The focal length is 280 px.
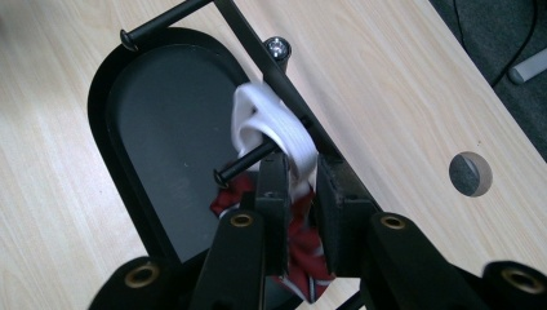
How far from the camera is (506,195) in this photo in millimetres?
302

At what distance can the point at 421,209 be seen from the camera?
29.4 centimetres

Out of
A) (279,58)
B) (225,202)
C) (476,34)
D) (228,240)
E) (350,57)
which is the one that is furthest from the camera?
(476,34)

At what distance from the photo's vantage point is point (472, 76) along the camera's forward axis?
327 mm

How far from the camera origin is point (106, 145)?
27.9cm

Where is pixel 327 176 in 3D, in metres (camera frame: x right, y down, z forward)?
(0.017, 0.007, 0.089)

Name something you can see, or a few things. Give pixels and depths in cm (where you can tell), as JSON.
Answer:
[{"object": "tray", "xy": [121, 97], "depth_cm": 29.4}, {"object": "rack peg", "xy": [249, 163]}, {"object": "hair tie", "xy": [275, 129]}]

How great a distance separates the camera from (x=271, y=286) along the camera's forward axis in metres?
0.268

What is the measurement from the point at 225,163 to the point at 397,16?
270 millimetres

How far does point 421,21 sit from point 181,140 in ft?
1.029

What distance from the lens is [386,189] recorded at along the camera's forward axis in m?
0.295

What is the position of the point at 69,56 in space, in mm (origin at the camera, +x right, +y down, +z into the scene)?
(-221, -107, 301)

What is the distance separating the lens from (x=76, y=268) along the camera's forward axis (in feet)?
0.863

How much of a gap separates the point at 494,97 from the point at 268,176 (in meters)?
0.359

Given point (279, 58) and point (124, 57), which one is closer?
point (279, 58)

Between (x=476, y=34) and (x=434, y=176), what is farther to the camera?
(x=476, y=34)

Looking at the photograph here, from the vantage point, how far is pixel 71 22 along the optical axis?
1.013ft

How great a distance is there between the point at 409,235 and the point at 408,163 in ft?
0.871
